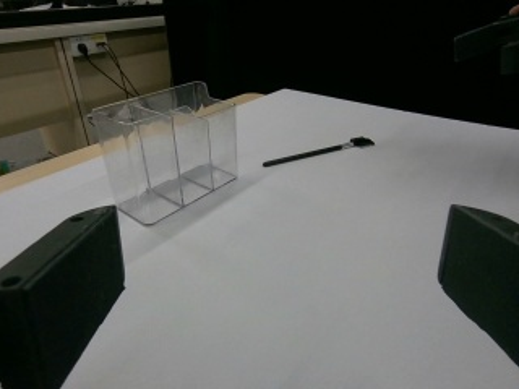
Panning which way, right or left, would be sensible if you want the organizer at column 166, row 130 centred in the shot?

left

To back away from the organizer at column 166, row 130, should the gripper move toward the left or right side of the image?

right

